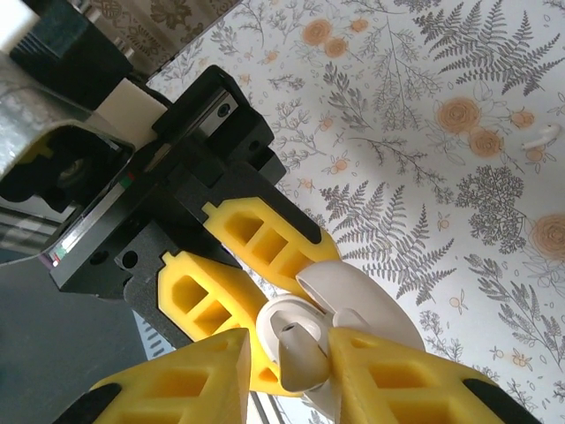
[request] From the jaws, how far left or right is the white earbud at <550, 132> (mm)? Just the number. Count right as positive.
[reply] 249
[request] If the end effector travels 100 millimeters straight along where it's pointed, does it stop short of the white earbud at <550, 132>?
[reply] yes
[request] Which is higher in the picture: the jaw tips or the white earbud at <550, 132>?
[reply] the white earbud at <550, 132>
